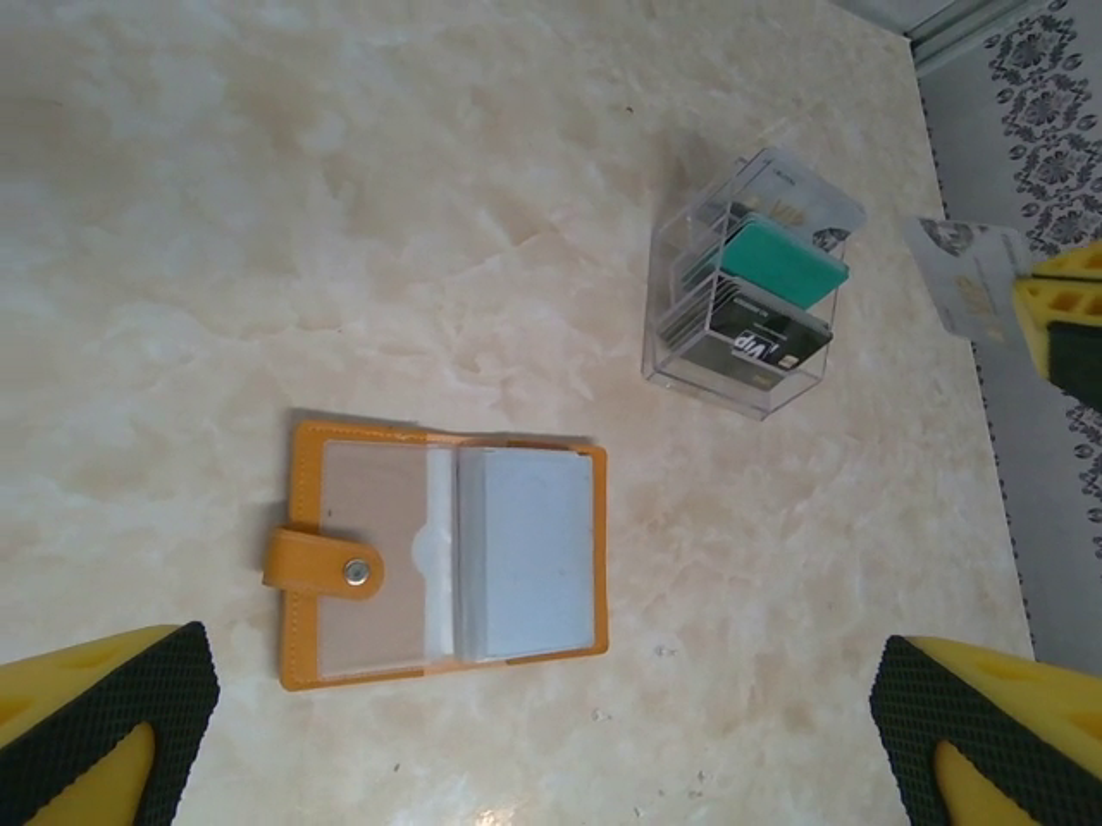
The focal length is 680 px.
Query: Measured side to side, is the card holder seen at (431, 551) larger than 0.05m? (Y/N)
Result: Y
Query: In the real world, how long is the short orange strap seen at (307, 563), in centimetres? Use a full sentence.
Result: At full length, the short orange strap seen at (307, 563) measures close to 4.4cm.
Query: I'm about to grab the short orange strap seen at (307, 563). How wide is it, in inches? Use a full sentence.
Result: The width across the short orange strap seen at (307, 563) works out to 0.8in.
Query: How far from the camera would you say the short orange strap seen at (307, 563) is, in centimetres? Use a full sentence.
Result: The short orange strap seen at (307, 563) is at a depth of 25.4cm.
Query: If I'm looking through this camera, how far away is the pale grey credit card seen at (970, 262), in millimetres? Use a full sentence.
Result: The camera sees the pale grey credit card seen at (970, 262) at a depth of 283mm.
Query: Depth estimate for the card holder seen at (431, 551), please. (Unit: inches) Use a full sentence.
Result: From where the picture was taken, the card holder seen at (431, 551) is about 11.4in away.
